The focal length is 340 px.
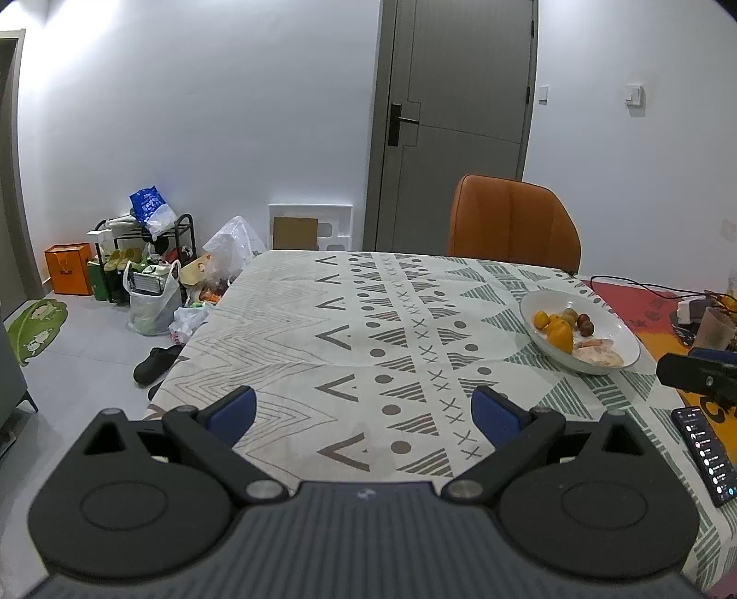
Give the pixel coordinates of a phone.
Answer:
[705,454]

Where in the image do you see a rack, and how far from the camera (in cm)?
(189,220), 175.6 cm

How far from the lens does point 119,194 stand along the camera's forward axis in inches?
64.22

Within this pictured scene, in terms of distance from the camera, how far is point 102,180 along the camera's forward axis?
61.63 inches

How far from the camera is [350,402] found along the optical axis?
0.34 meters

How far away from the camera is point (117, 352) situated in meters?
1.41

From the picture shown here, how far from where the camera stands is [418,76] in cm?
148.3

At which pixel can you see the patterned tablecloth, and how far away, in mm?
[359,323], 450 mm

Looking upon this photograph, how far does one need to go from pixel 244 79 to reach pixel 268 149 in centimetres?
42.4

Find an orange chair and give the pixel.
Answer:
[514,221]

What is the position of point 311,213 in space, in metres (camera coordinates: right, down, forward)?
(-0.295, -0.511, 1.798)

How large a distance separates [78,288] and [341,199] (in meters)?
1.90

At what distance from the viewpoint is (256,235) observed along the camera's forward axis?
1.75 meters

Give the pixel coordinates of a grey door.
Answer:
[456,120]

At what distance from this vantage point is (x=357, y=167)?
1.72 metres

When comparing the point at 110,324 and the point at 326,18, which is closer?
the point at 326,18

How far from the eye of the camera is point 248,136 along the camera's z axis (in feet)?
5.20

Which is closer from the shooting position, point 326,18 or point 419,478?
point 419,478

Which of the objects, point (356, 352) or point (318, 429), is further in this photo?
point (356, 352)

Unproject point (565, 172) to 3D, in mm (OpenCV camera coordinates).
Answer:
(962, -654, 1354)

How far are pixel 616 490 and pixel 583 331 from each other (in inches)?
20.07

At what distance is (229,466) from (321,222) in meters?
1.84

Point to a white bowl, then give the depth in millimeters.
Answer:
(613, 327), 455 millimeters
